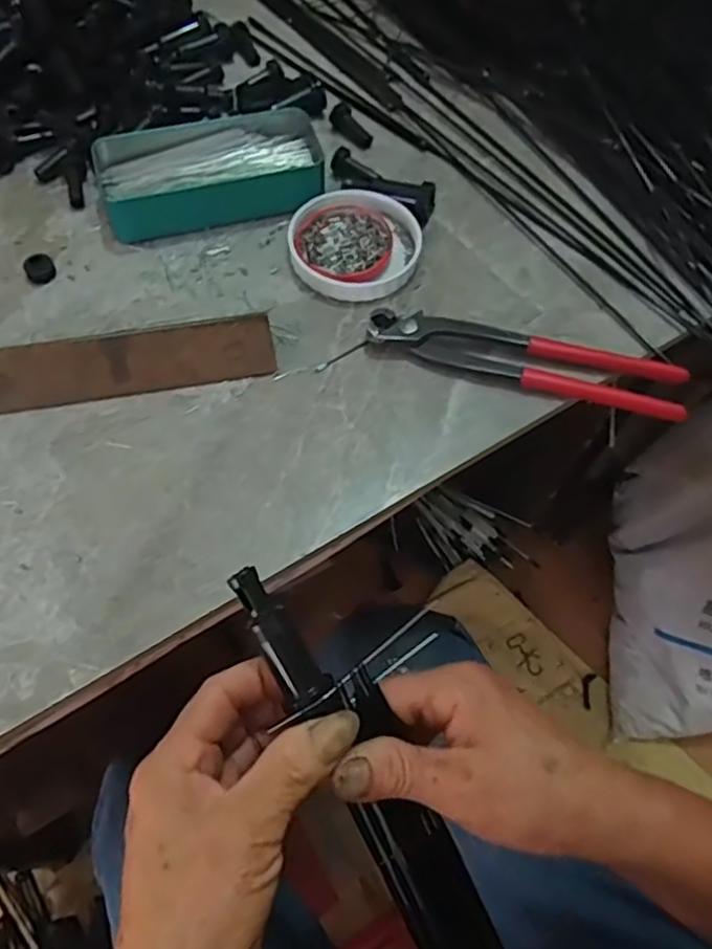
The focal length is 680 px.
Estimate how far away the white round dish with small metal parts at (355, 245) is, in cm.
46.5
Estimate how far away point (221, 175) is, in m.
0.464
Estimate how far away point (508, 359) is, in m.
0.411
